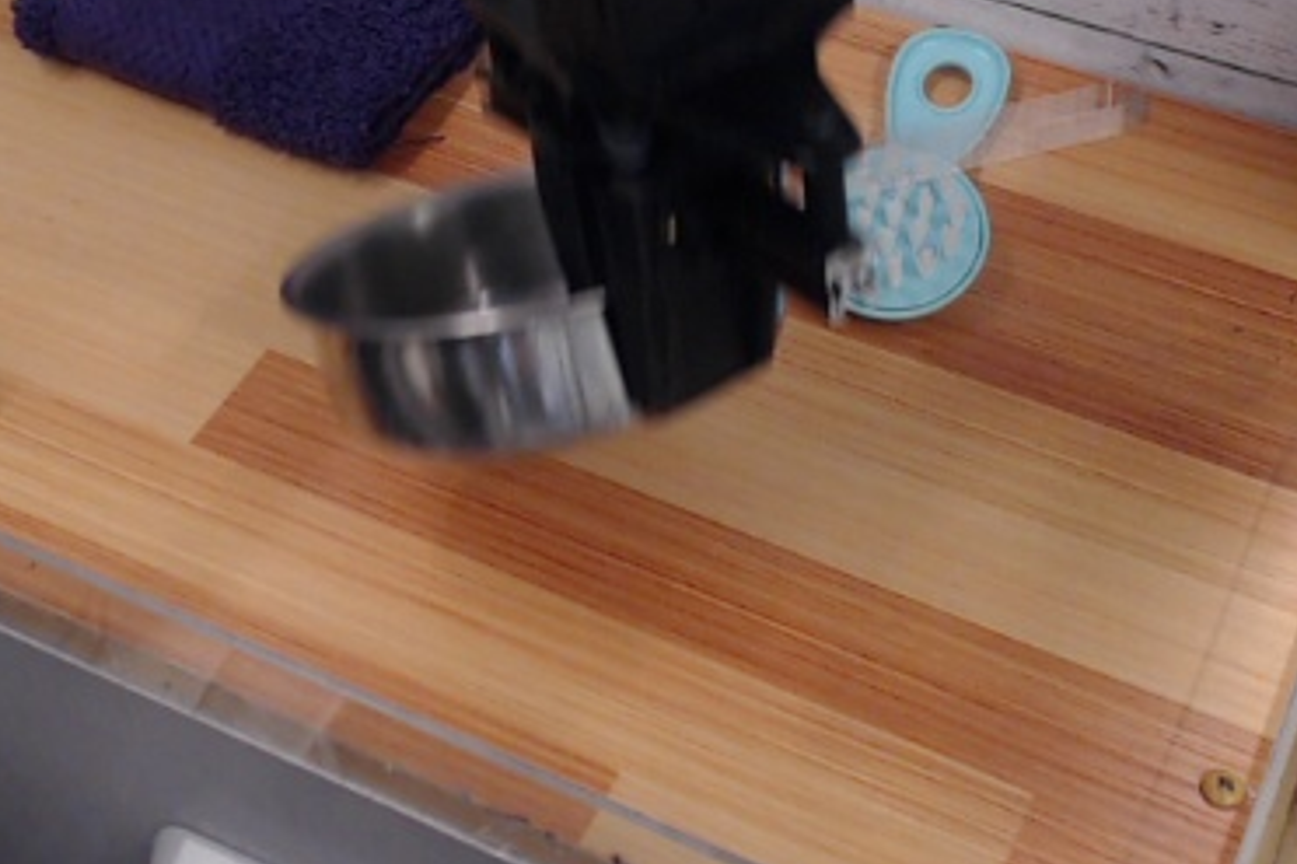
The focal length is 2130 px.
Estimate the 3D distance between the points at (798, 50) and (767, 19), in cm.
1.2
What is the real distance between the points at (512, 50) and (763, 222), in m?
0.080
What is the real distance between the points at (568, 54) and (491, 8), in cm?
3.1
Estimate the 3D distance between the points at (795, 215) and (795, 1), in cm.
3.9
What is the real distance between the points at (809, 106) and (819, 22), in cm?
3.1
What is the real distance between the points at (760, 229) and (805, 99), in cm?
2.2
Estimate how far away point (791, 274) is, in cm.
32.6
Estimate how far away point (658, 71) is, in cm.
33.3
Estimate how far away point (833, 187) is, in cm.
31.7
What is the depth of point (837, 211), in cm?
31.9
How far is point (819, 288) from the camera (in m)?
0.320
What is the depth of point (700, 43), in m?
0.336
